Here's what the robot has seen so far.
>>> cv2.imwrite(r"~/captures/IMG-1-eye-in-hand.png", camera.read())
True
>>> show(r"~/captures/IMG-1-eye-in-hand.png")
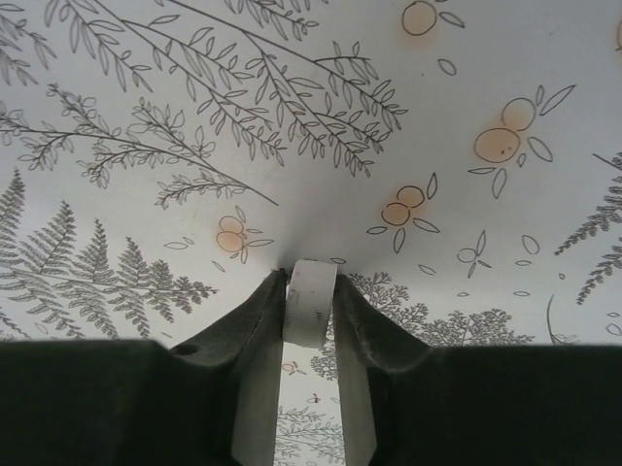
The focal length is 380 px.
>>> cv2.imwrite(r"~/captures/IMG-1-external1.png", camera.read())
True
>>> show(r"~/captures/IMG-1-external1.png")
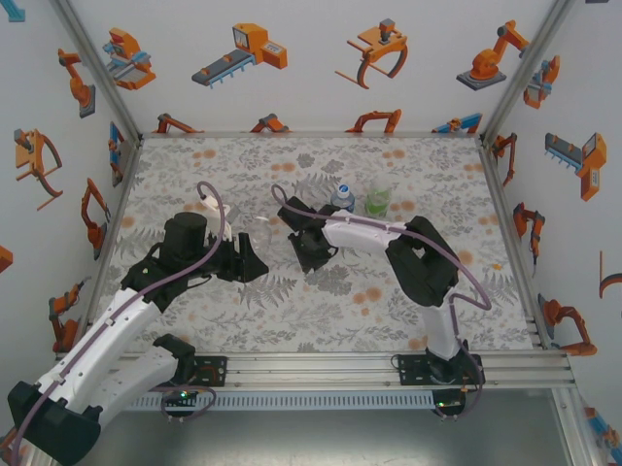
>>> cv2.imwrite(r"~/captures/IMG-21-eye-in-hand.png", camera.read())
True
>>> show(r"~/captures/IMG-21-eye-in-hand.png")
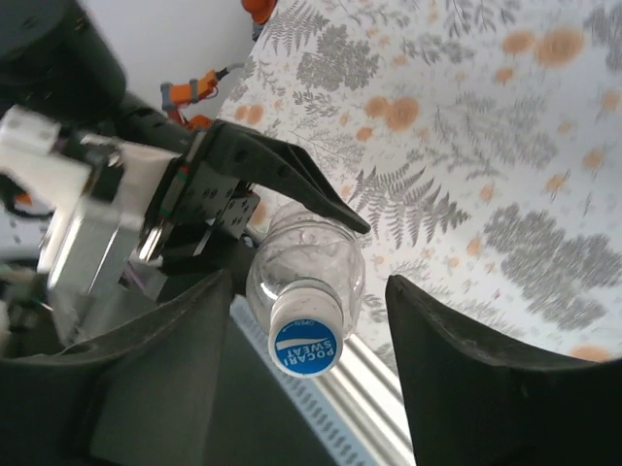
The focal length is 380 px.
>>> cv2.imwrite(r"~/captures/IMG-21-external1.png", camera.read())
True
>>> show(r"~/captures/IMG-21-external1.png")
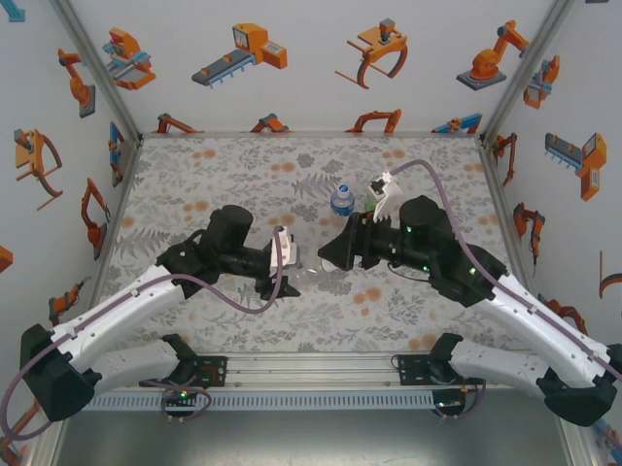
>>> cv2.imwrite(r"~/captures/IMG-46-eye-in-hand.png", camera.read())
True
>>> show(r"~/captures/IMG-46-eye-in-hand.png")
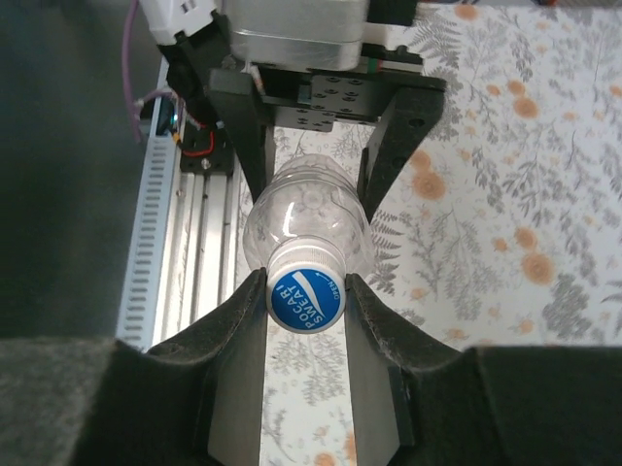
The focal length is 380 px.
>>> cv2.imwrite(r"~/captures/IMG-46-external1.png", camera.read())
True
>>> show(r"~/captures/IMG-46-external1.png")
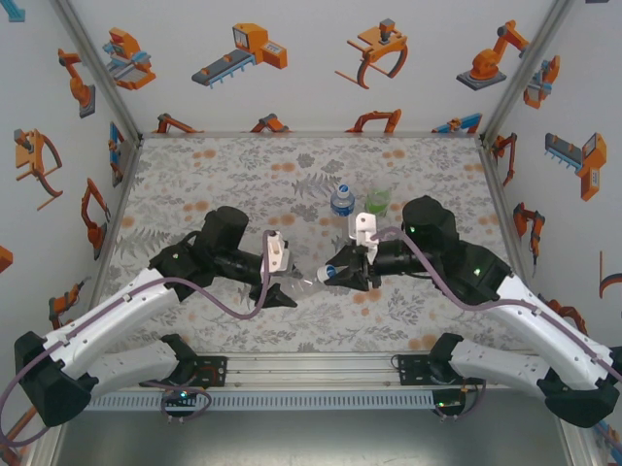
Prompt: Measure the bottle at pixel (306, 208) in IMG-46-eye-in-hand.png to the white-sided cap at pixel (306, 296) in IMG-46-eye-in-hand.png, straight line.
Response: About 7.6 cm, straight-line.

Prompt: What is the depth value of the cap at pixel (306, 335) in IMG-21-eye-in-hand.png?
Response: 14.5 cm, roughly.

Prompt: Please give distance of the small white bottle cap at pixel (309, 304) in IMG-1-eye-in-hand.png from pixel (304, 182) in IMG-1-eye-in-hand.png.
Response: Best guess: 4.5 cm.

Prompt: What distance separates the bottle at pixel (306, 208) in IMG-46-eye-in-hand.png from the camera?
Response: Its depth is about 18.4 cm.

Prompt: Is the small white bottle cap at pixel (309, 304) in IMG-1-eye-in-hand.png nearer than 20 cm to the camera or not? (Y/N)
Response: Y

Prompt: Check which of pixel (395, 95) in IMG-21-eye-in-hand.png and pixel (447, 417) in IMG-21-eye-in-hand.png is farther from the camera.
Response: Pixel (395, 95) in IMG-21-eye-in-hand.png is the farther one.

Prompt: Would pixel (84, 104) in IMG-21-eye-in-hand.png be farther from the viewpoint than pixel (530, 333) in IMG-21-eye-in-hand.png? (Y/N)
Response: N

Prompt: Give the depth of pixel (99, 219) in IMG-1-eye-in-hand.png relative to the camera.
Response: Maybe 14.3 cm.

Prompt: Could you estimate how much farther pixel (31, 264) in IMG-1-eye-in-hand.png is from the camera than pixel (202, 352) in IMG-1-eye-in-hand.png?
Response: About 9.0 cm.

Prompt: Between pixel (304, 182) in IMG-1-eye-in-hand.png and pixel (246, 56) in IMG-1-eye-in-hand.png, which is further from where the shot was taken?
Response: Pixel (304, 182) in IMG-1-eye-in-hand.png is the more distant one.

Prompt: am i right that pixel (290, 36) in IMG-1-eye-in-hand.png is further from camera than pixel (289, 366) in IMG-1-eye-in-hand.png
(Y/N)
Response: N

